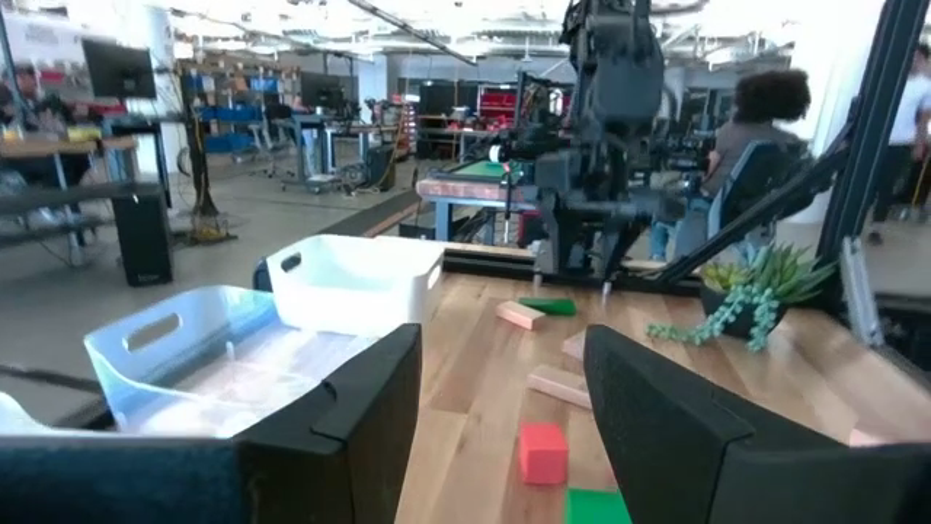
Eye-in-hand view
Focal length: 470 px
range to the red block at x=544, y=449 (millimetres): 340
the green block at x=554, y=306 vs the white bin at x=367, y=299 farther: green block
the red block at x=544, y=449_width (millimetres): 35
range the white bin at x=367, y=299 to the green block at x=554, y=306 (millimetres): 257
